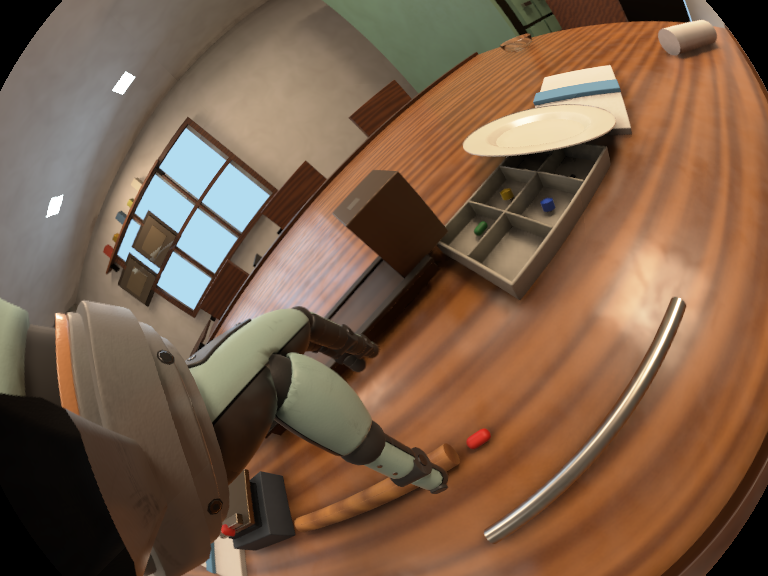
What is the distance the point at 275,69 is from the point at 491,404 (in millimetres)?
4343

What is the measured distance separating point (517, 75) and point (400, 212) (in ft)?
2.359

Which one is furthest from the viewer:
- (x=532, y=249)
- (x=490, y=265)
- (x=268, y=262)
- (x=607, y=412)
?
(x=268, y=262)

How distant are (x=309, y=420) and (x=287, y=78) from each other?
426.4cm

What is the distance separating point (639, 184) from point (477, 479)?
33.3cm

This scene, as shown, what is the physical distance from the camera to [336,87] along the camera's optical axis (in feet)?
9.926

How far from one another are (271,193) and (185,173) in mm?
1384

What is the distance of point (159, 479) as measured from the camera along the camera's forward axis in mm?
20

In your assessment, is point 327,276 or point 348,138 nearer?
point 327,276

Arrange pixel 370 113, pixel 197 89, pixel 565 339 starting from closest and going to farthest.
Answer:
pixel 565 339, pixel 370 113, pixel 197 89

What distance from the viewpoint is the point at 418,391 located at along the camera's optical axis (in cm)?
24.7

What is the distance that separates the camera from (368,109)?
5.569 ft

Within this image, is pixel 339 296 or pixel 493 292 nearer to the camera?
pixel 493 292

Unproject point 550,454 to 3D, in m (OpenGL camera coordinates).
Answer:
(0.120, -0.120, -0.133)

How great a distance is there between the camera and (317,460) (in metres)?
0.277

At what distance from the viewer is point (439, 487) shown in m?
0.091

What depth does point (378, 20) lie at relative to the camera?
1.528 m

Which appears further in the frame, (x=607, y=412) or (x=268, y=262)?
(x=268, y=262)

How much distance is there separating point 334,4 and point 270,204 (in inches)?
93.03

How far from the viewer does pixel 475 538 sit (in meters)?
0.124

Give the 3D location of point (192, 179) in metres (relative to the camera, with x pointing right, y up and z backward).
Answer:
(-2.702, 1.531, -2.749)

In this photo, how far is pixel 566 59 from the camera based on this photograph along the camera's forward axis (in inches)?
15.51

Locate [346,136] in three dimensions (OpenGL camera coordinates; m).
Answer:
(-0.566, 2.287, -3.444)
